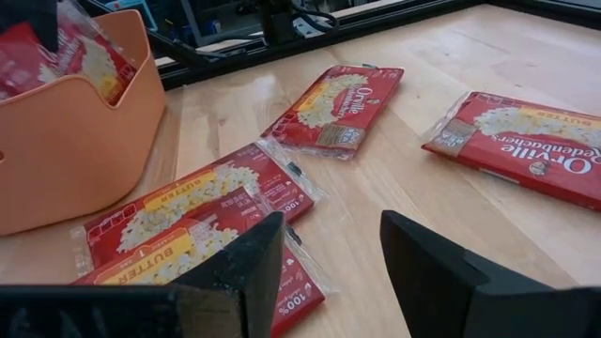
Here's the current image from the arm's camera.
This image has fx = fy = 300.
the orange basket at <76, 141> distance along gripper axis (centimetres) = 13
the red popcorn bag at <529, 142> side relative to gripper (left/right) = right
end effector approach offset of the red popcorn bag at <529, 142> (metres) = 0.13
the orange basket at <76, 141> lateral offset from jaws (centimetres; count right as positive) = -18
